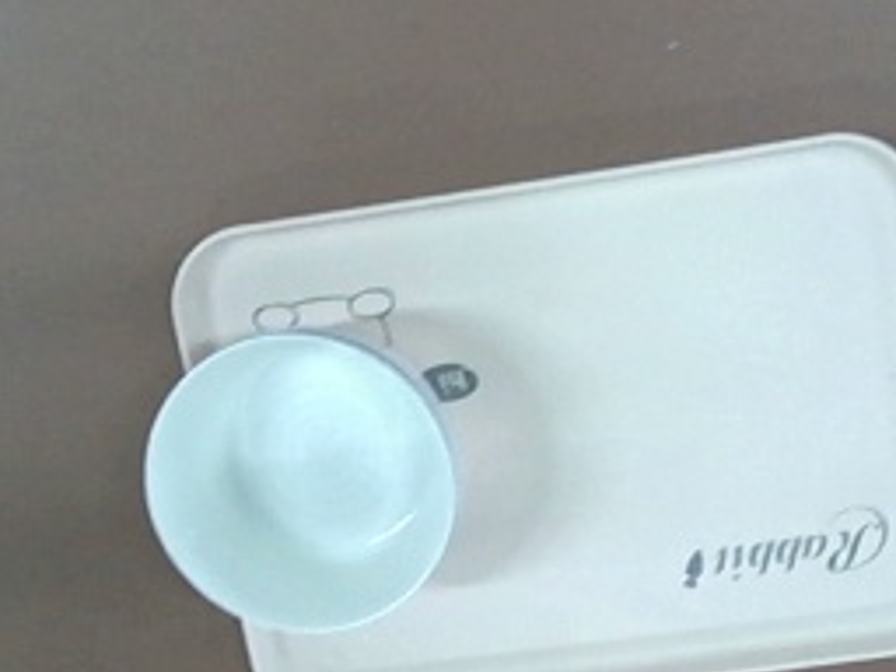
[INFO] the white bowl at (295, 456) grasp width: 4.6 inches
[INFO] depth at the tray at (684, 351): 21.8 inches
